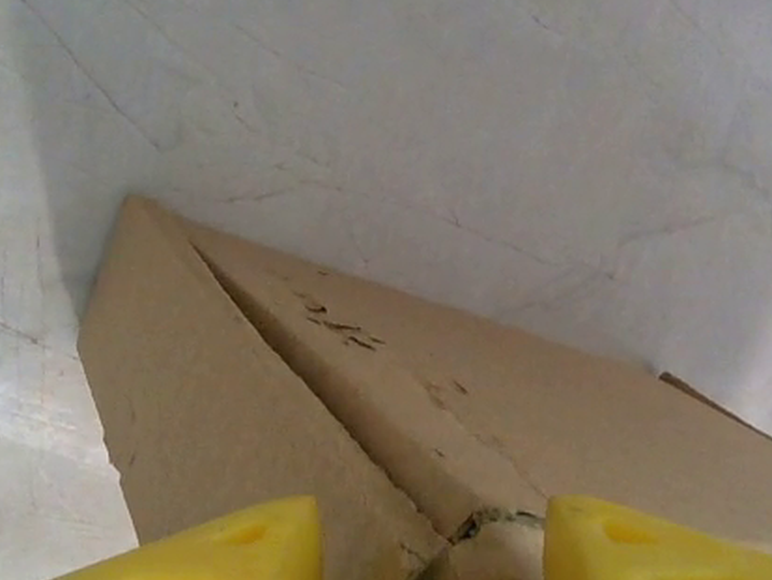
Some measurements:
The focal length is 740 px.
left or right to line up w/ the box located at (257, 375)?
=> left
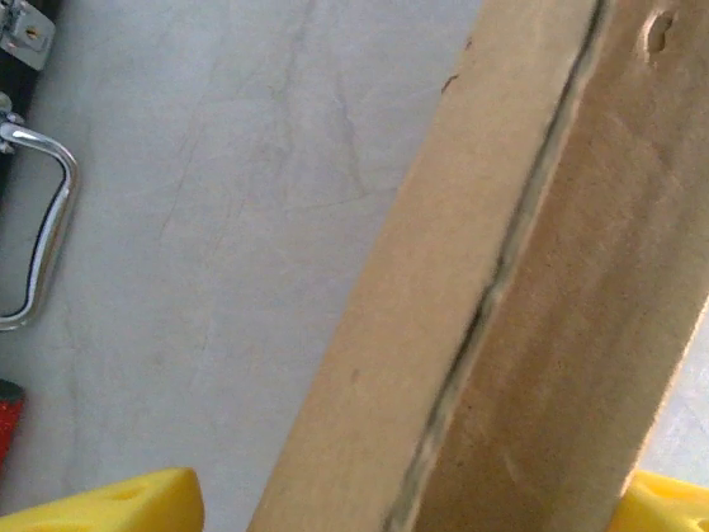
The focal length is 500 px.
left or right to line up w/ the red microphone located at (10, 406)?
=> left
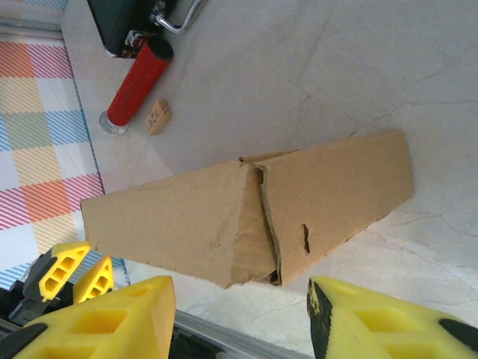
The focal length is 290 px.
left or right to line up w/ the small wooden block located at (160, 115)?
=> left
